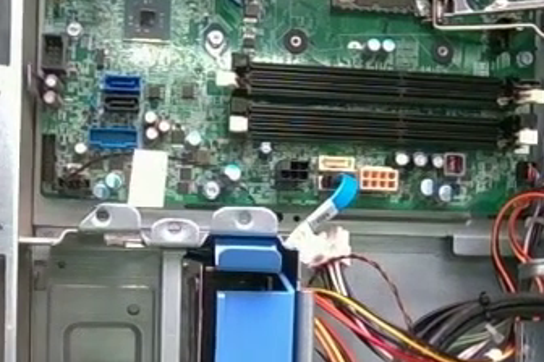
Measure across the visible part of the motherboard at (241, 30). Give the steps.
True size ≈ 24.2 cm
Endpoints: (40, 26), (534, 37)
Size in pixels = √((534 - 40)² + (37 - 26)²) = 494 px
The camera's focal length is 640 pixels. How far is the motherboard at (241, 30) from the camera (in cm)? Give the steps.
Depth = focal length · true size / size in pixels = 640 · 24.2 / 494 = 31.4 cm
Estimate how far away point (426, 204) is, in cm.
31.8
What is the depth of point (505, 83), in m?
0.312
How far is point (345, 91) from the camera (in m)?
0.305
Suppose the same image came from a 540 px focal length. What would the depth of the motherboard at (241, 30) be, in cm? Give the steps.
Depth = focal length · true size / size in pixels = 540 · 24.2 / 494 = 26.5 cm
